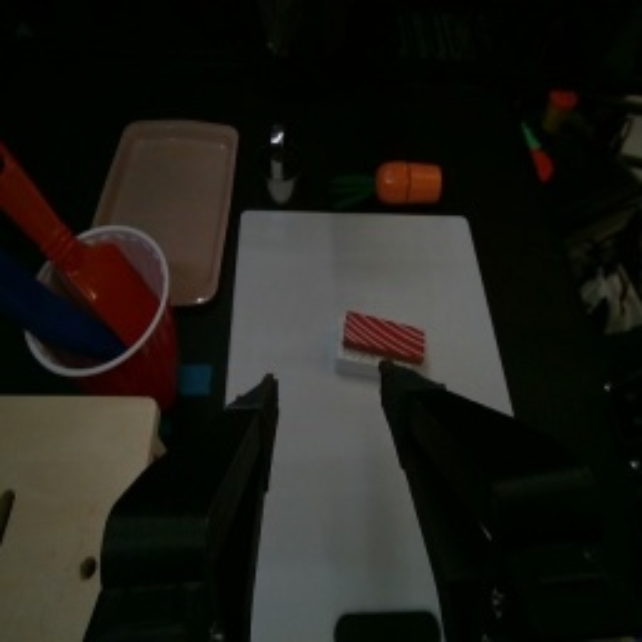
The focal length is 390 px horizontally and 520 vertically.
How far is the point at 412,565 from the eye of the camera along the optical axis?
0.30 metres

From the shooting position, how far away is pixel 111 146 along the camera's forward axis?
1.541 feet

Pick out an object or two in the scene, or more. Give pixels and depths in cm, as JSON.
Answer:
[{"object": "white board", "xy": [327, 252], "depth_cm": 41.4}, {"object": "salmon", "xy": [384, 332], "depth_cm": 35.7}]

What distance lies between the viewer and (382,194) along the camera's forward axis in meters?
0.44

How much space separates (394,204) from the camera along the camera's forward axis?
44.4 cm

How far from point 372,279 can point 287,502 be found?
0.18 meters

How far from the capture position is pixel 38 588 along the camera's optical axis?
0.680ft

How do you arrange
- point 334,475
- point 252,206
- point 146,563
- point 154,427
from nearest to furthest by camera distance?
1. point 146,563
2. point 154,427
3. point 334,475
4. point 252,206

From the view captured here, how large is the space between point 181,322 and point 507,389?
312 mm

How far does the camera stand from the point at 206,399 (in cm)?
35.0

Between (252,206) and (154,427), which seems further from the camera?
(252,206)

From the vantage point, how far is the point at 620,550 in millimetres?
313

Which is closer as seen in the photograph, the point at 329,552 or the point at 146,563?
the point at 146,563

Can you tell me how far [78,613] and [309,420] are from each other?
0.19 meters

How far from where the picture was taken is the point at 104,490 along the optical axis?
228mm

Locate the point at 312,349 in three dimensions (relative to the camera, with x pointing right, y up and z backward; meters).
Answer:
(-0.009, -0.018, -0.370)

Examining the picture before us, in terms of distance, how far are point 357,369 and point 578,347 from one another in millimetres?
221

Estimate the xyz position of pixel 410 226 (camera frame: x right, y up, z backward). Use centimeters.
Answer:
(9.6, 7.9, -42.9)
